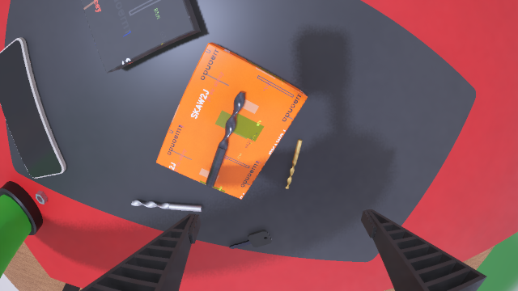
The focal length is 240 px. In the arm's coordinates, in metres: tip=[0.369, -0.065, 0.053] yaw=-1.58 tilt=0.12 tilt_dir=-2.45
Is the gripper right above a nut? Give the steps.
Nut: at (41, 197)
Spot straight below the gripper: (267, 150)
Offset right in the image ≈ -0.292 m
Offset up in the image ≈ -0.065 m
Image right, in the arm's axes = (cos(yaw), sin(yaw)) = (cos(-1.58), sin(-1.58)) = (-0.009, -1.000)
Image up, in the arm's axes = (-sin(yaw), cos(yaw)) = (1.000, -0.009)
Move = offset right · image right + offset up · image up = -0.292 · (-0.009, -1.000) + (-0.065) · (1.000, -0.009) = (-0.062, 0.293) m
Goal = tip + move = (0.369, -0.065) + (-0.062, 0.293) = (0.307, 0.228) m
Distance to move = √((-0.062)² + 0.293²) = 0.299 m
Lined up (within 0.02 m)? 0.299 ≥ 0.02, so no
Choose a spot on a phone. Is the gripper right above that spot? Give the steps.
Phone: at (27, 113)
Spot straight below the gripper: (267, 150)
Offset right in the image ≈ -0.251 m
Offset up in the image ≈ 0.048 m
Image right, in the arm's axes = (cos(yaw), sin(yaw)) = (cos(-1.58), sin(-1.58)) = (-0.009, -1.000)
Image up, in the arm's axes = (-sin(yaw), cos(yaw)) = (1.000, -0.009)
Move = offset right · image right + offset up · image up = -0.251 · (-0.009, -1.000) + 0.048 · (1.000, -0.009) = (0.050, 0.251) m
Goal = tip + move = (0.369, -0.065) + (0.050, 0.251) = (0.419, 0.186) m
Distance to move = √(0.050² + 0.251²) = 0.256 m
Lined up (within 0.02 m)? 0.256 ≥ 0.02, so no
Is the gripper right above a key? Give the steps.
Key: at (255, 239)
Spot straight below the gripper: (267, 150)
Offset right in the image ≈ -0.012 m
Offset up in the image ≈ -0.125 m
Image right, in the arm's axes = (cos(yaw), sin(yaw)) = (cos(-1.58), sin(-1.58)) = (-0.009, -1.000)
Image up, in the arm's axes = (-sin(yaw), cos(yaw)) = (1.000, -0.009)
Move = offset right · image right + offset up · image up = -0.012 · (-0.009, -1.000) + (-0.125) · (1.000, -0.009) = (-0.125, 0.013) m
Goal = tip + move = (0.369, -0.065) + (-0.125, 0.013) = (0.244, -0.052) m
Distance to move = √((-0.125)² + 0.013²) = 0.126 m
Lined up (within 0.02 m)? 0.126 ≥ 0.02, so no
